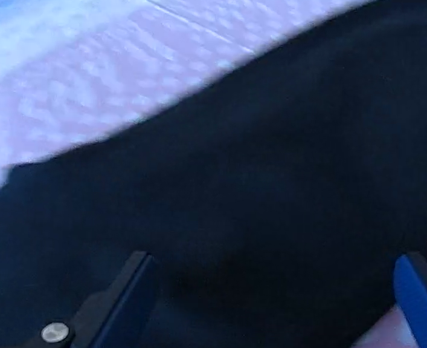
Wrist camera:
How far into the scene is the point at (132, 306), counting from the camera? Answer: ~9.4cm
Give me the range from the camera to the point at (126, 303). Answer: ~9.0cm
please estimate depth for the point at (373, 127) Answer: ~17.1cm
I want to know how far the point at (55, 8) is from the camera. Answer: ~47.4cm
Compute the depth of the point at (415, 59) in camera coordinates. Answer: ~20.3cm
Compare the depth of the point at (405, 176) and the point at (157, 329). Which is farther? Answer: the point at (405, 176)
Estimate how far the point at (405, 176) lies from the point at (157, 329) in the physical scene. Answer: ~12.3cm
